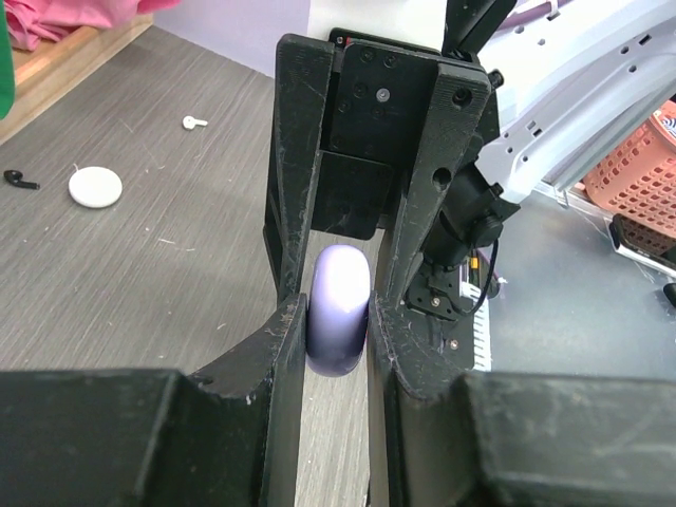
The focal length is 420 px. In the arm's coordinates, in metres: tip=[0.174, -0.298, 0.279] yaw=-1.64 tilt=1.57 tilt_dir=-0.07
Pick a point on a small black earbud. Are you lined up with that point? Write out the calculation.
Small black earbud: at (15, 176)
Spot straight below the gripper: (331, 302)
Gap right in the picture ≈ -0.267 m
Gap up in the picture ≈ 0.242 m
Picture right, in the arm's axes = (cos(yaw), sin(yaw)) = (cos(-1.64), sin(-1.64)) = (-0.069, -0.998)
Picture up, in the arm's axes = (-sin(yaw), cos(yaw)) = (0.998, -0.069)
Move = gap right × picture right + gap up × picture up = -0.267 × (-0.069, -0.998) + 0.242 × (0.998, -0.069) = (0.260, 0.250) m
New position = tip + move = (0.174, -0.298) + (0.260, 0.250) = (0.434, -0.048) m
Distance to move = √(0.260² + 0.250²) = 0.361 m
Lined up (within 0.02 m)? 0.361 ≥ 0.02, so no
